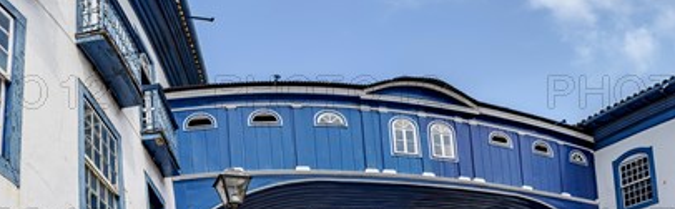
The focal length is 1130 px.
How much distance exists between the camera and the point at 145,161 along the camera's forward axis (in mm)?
17280

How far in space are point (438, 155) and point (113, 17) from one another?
9.53 m

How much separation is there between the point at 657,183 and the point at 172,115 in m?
11.0

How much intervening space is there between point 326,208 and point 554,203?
505 cm

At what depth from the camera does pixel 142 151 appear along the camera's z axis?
668 inches

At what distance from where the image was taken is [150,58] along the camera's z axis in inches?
779

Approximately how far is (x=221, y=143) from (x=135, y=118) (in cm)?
455

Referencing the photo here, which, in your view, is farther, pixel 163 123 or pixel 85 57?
pixel 163 123

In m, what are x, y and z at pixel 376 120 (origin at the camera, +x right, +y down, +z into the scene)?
(0.79, 0.32, 22.76)

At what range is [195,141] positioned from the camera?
21115mm

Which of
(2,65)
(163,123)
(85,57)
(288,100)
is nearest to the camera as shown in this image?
(2,65)

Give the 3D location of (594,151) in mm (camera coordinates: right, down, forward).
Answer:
(5965, 1102, 26004)

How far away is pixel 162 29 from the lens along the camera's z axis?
2068 centimetres

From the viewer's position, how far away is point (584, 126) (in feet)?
85.3

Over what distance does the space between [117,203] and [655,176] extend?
13770 millimetres

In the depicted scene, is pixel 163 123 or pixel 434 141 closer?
pixel 163 123

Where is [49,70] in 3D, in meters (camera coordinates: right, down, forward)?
(-3.16, -0.37, 12.49)

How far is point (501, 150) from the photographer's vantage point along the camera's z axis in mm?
24198

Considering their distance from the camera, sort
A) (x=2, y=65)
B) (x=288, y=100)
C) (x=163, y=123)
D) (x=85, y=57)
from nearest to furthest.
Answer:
(x=2, y=65) < (x=85, y=57) < (x=163, y=123) < (x=288, y=100)

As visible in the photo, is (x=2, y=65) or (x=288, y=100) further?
(x=288, y=100)

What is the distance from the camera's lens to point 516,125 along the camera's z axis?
2469cm

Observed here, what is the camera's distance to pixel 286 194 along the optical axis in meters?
22.1

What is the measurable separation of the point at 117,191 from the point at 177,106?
6.64 m
